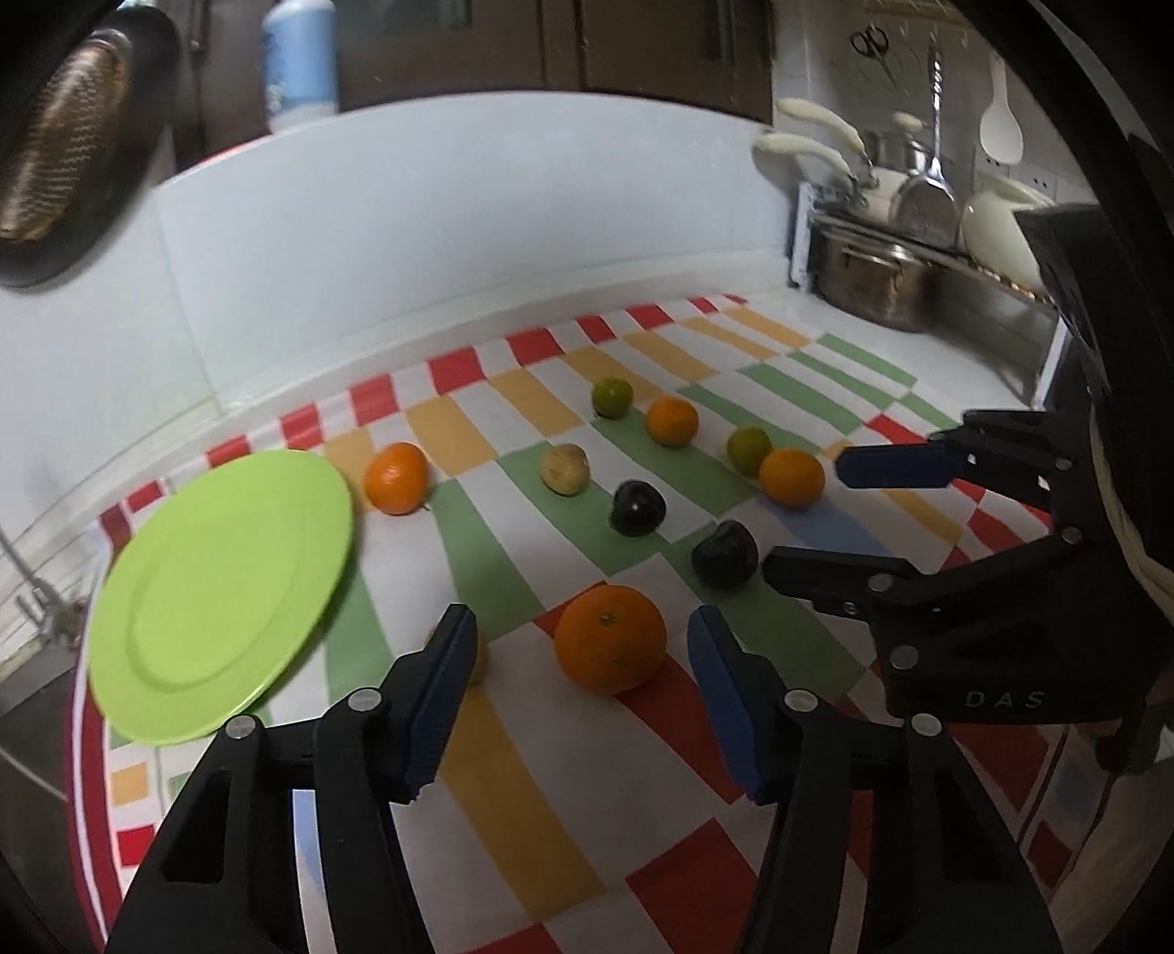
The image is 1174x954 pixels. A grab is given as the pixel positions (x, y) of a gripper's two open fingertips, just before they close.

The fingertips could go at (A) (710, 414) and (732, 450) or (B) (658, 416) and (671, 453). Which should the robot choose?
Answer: B

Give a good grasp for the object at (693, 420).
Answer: [[635, 434], [705, 430]]

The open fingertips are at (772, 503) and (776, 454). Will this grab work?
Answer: No

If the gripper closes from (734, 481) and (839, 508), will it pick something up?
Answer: Yes

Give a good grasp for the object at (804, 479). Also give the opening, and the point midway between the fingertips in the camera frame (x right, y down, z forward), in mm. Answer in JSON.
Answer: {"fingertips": [[741, 486], [833, 497]], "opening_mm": 55, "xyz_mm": [113, -4, 230]}

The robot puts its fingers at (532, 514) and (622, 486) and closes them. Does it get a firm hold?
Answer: No

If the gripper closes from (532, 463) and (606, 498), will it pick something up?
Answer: Yes

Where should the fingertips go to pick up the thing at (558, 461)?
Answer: [[522, 485], [608, 478]]

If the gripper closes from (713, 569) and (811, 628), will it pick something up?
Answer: No

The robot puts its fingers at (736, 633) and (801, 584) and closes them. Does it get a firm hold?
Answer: No

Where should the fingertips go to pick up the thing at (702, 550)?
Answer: [[669, 553], [777, 584]]

